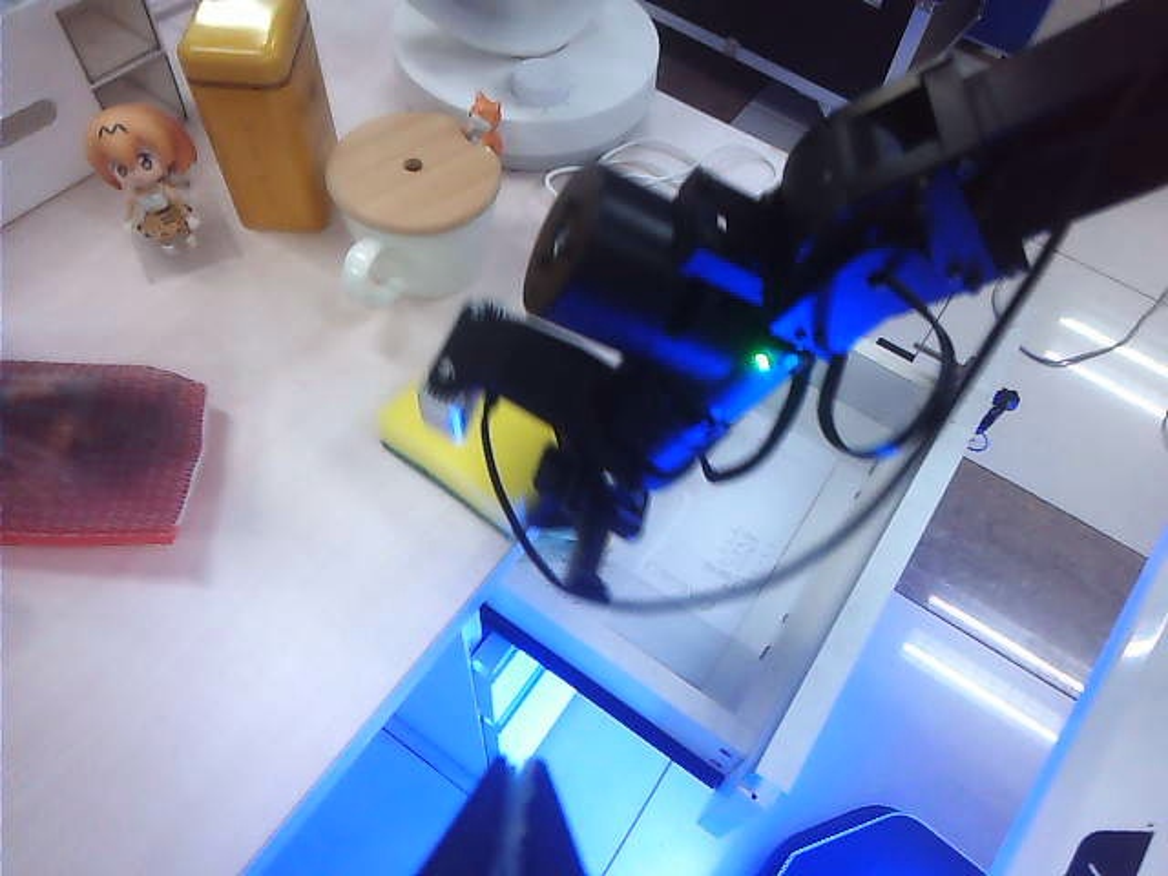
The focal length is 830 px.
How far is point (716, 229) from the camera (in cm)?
28.9
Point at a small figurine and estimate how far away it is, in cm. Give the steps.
Pixel: (139, 150)
Opposite edges: (126, 191), (193, 151)
Size in the image = sqrt((193 - 126)^2 + (191 - 151)^2) = 78 px
Physical size ≈ 4.7 cm
Depth = focal length * physical size / size in the image = 830 * 4.7 / 78 = 50.0 cm
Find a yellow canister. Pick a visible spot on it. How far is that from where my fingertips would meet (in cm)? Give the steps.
Where the fingertips would meet: at (518, 772), depth ≈ 9.5 cm
Yellow canister: at (245, 50), depth ≈ 47.2 cm
Ahead = object depth - fingertip depth = 47.2 - 9.5 = 37.7 cm
Right of the fingertips ≈ -19.1 cm
Down from the fingertips ≈ -25.9 cm
Straight-line distance = sqrt(ahead^2 + right^2 + down^2) = sqrt(37.7^2 + (-19.1)^2 + (-25.9)^2) = 49.6 cm
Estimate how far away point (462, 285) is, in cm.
56.0
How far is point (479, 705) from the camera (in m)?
0.747
